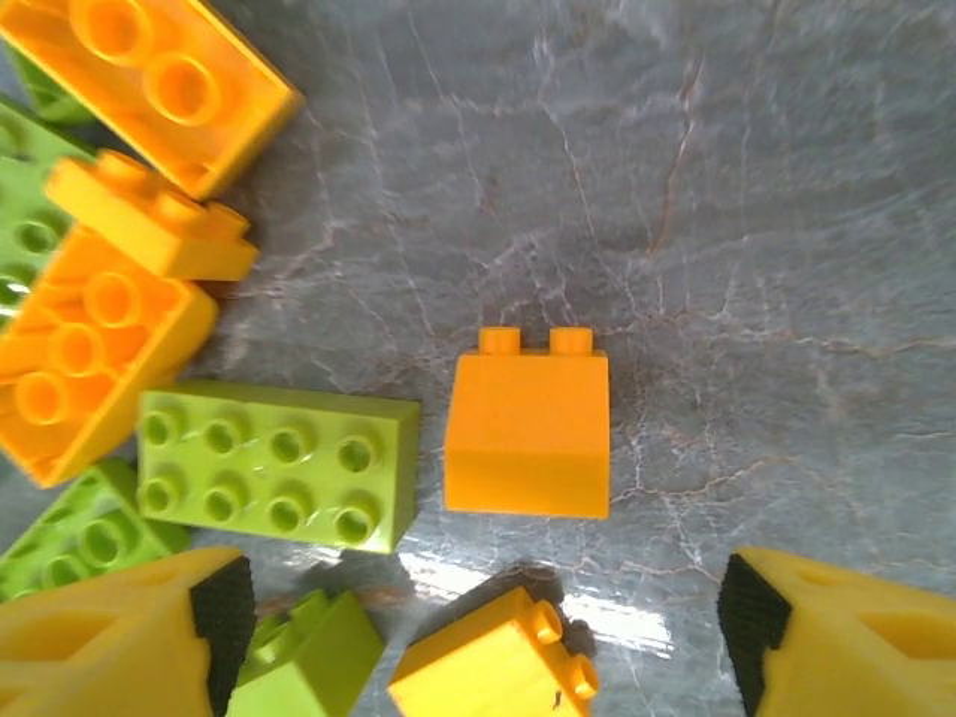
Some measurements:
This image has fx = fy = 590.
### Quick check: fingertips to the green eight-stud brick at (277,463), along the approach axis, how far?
Looks like 3.7 centimeters.

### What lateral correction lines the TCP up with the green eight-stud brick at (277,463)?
Roughly 4.6 centimeters left for the green eight-stud brick at (277,463).

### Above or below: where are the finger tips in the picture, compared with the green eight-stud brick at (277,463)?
In the picture, the finger tips are below the green eight-stud brick at (277,463).

